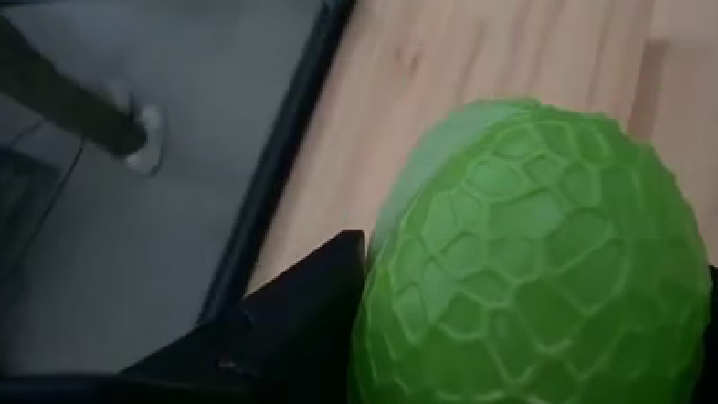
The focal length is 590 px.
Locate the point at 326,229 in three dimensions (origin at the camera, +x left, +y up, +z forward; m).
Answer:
(0.022, -0.019, 0.422)

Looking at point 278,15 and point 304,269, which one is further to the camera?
point 278,15

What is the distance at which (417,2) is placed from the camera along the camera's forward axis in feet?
1.479

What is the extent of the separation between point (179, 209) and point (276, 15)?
72.4 cm

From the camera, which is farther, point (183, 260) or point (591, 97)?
point (183, 260)

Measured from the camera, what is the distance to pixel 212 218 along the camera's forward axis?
1.832 meters

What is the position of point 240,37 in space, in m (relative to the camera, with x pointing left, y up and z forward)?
(0.410, 0.578, 2.107)

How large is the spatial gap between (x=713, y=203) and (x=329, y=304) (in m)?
0.261

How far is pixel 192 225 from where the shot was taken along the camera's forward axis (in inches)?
73.59

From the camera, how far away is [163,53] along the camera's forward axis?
2340mm

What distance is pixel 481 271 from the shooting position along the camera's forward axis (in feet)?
0.239

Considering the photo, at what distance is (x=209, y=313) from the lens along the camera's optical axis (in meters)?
0.440

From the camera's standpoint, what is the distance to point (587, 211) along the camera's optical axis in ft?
0.232

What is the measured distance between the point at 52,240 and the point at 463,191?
2483mm

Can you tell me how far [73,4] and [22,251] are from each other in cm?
131.3

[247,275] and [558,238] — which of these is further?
[247,275]

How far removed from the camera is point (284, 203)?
0.458m
